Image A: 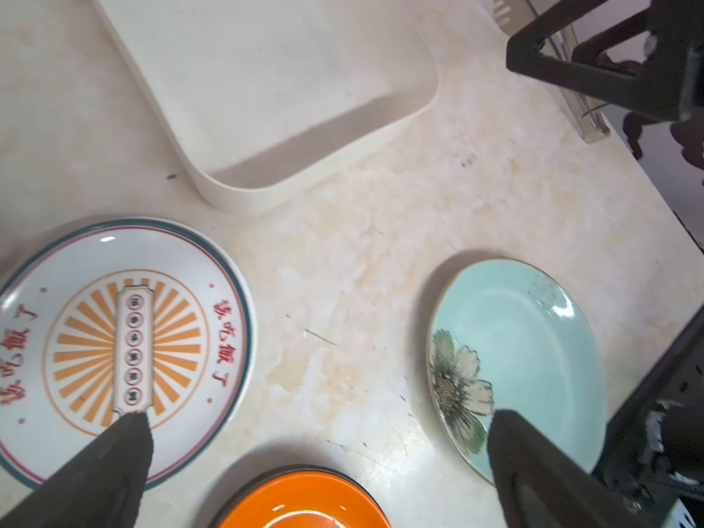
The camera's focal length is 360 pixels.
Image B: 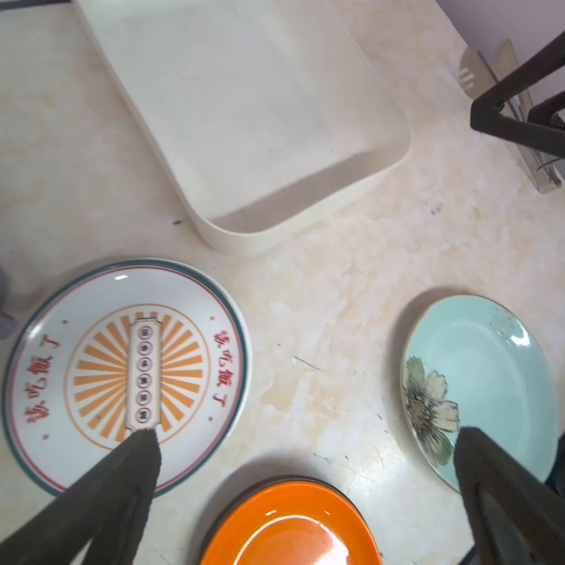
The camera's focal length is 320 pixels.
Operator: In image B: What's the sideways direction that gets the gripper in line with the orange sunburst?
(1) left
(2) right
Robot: 1
